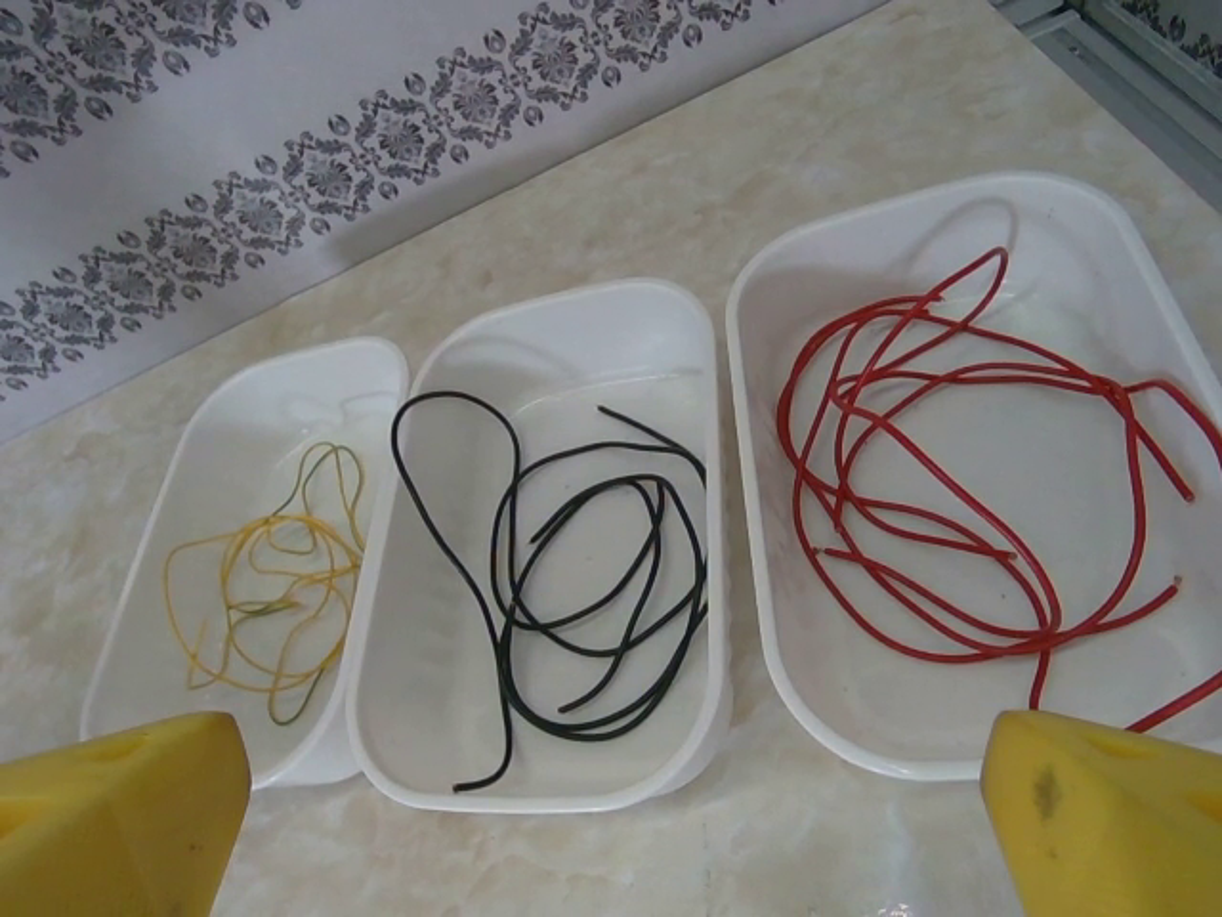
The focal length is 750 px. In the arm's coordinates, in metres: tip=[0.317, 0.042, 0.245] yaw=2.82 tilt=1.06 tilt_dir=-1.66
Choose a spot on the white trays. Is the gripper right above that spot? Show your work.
White trays: pixel (430, 660)
Spot straight below the gripper: (849, 872)
Gap right in the image ≈ -0.177 m
Gap up in the image ≈ 0.095 m
Image right, in the arm's axes = (cos(yaw), sin(yaw)) = (cos(2.82), sin(2.82)) = (-0.949, 0.316)
Image up, in the arm's axes = (-sin(yaw), cos(yaw)) = (-0.316, -0.949)
Move = gap right * image right + gap up * image up = -0.177 * (-0.949, 0.316) + 0.095 * (-0.316, -0.949) = (0.138, -0.146) m
Target = tip + move = (0.317, 0.042) + (0.138, -0.146) = (0.455, -0.104) m
Length of the move = sqrt(0.138^2 + (-0.146)^2) = 0.201 m
Lined up (within 0.02 m)? 0.201 >= 0.02, so no
